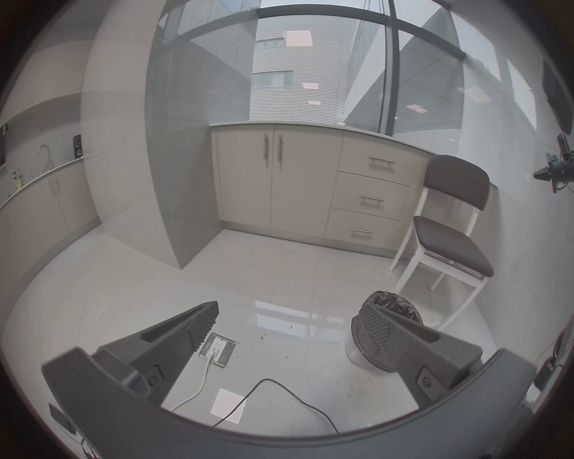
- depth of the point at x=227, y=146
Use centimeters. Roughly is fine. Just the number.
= 85
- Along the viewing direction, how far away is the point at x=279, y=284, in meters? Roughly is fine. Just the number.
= 0.80
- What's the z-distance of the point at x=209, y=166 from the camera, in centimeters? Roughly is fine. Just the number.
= 89
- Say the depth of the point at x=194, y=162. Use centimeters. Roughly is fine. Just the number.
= 75
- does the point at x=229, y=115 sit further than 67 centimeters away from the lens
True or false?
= true
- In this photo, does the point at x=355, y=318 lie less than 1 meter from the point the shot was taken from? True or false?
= true
